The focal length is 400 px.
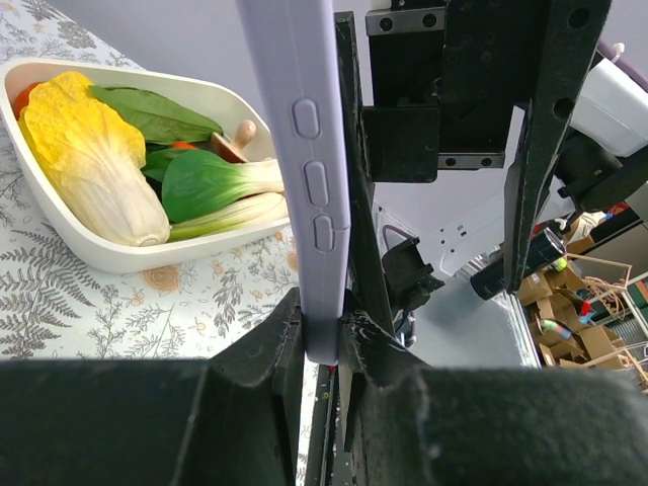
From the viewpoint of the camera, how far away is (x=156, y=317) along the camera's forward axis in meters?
0.43

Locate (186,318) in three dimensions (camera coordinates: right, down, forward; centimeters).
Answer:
(-16.0, 8.3, 45.5)

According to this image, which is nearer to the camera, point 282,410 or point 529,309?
point 282,410

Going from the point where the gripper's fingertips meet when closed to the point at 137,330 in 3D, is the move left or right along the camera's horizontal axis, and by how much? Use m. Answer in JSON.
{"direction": "left", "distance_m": 0.196}

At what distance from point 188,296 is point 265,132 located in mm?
309

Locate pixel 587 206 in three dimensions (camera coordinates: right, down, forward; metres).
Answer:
(0.311, -0.048, 0.463)

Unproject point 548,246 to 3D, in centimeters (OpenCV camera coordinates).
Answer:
(47.3, 0.0, 83.2)

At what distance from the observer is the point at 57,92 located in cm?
40.4

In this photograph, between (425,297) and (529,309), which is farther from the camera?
(529,309)

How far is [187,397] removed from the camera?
3.3cm

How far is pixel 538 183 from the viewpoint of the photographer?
17.0cm

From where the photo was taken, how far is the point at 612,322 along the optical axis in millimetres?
3583

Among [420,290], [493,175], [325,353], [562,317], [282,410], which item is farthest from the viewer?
[562,317]

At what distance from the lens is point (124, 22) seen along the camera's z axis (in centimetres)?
69.3

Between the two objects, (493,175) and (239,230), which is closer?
(239,230)

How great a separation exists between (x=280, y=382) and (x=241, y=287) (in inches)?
18.81

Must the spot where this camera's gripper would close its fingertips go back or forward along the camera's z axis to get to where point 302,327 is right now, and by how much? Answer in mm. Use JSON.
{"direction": "back", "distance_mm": 36}

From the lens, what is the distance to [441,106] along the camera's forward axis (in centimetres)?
20.8

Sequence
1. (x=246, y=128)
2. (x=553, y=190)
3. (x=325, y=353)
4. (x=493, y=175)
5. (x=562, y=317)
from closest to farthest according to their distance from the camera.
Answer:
(x=325, y=353)
(x=553, y=190)
(x=246, y=128)
(x=493, y=175)
(x=562, y=317)

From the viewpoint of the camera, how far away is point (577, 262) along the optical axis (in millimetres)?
4099

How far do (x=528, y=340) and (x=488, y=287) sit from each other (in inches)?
7.53

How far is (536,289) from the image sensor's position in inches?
124.96

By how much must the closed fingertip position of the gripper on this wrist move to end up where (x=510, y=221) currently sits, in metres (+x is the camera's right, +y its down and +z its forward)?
(0.088, -0.031, 0.032)

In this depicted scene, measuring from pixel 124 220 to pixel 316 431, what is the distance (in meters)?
0.32

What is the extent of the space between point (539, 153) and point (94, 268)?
0.43 metres

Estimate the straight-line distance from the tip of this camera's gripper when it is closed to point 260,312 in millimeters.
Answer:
393

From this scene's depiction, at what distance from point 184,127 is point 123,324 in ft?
1.01
